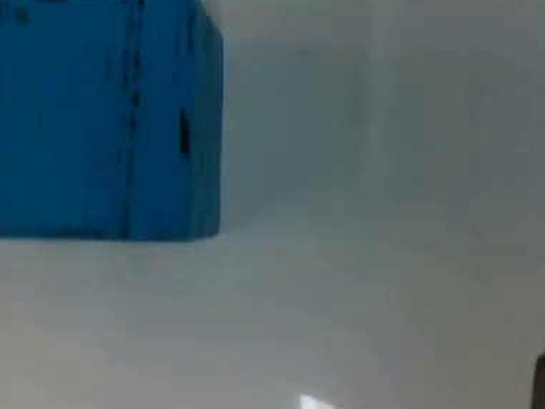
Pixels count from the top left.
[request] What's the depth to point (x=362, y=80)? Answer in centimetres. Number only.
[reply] 22.2
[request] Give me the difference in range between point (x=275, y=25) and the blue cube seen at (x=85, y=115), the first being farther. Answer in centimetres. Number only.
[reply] 5.0
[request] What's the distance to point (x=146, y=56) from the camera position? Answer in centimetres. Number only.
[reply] 17.4
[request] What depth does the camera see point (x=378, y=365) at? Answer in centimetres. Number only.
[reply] 21.9
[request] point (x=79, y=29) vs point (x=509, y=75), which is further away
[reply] point (x=509, y=75)
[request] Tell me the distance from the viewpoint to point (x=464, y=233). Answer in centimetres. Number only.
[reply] 21.9
